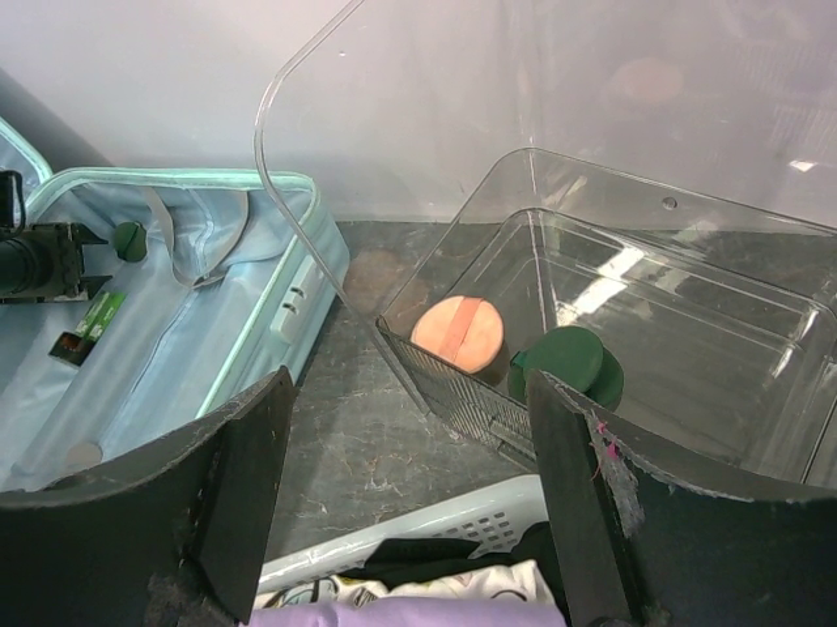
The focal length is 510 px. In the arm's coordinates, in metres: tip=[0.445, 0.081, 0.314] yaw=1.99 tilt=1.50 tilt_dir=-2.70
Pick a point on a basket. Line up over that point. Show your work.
Basket: pixel (492, 516)
Where the gripper would land: (503, 548)
Gap right in the picture ≈ -0.003 m
Gap up in the picture ≈ 0.013 m
Picture right, in the arm's axes = (cos(yaw), sin(yaw)) = (cos(1.99), sin(1.99)) = (-0.407, 0.913)
Picture up, in the arm's axes = (-sin(yaw), cos(yaw)) = (-0.913, -0.407)
Move = gap right × picture right + gap up × picture up = -0.003 × (-0.407, 0.913) + 0.013 × (-0.913, -0.407) = (-0.011, -0.008) m
Goal = tip + move = (0.445, 0.081) + (-0.011, -0.008) = (0.434, 0.073) m
Distance to move = √((-0.011)² + (-0.008)²) = 0.014 m
Already lined up (within 0.02 m)? 0.014 < 0.02, so yes
